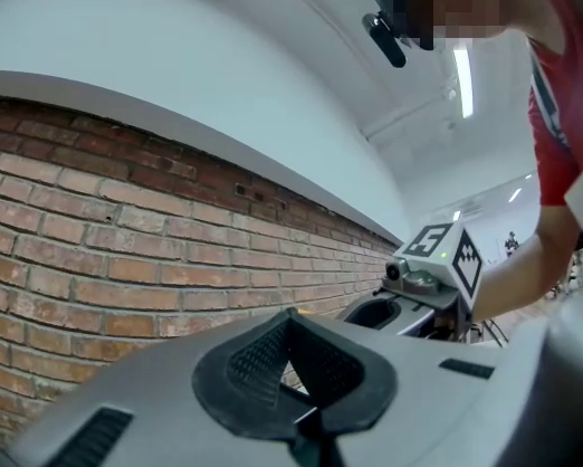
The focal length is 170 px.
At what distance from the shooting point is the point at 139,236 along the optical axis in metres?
0.311

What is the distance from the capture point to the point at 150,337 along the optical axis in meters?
0.268

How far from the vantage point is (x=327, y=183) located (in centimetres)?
71.8

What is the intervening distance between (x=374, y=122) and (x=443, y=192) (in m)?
1.993

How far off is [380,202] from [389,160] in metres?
2.101

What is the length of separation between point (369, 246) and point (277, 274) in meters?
0.959

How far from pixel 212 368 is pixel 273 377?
0.164 feet

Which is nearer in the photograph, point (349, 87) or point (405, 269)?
point (405, 269)

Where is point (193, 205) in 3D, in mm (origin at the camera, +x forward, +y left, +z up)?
(429, 274, 79)

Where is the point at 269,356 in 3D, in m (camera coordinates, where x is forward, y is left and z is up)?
(0.080, 0.012, -0.067)

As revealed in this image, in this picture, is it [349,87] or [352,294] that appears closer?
[352,294]

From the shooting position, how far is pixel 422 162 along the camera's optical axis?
2.782 metres

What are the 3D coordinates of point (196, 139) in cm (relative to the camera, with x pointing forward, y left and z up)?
(39.0, 26.3, 26.1)

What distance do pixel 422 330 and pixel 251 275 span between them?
453 millimetres

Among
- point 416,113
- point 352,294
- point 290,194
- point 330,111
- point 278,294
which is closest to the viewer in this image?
point 278,294

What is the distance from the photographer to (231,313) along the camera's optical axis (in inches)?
16.60

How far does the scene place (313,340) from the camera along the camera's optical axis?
79 millimetres

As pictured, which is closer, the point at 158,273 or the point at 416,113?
the point at 158,273

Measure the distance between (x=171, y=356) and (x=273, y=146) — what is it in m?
0.580

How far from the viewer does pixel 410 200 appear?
2877 mm

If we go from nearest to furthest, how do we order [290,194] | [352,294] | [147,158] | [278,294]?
1. [147,158]
2. [278,294]
3. [290,194]
4. [352,294]

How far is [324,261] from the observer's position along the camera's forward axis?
0.790 metres

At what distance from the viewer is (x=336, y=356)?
2.51 inches
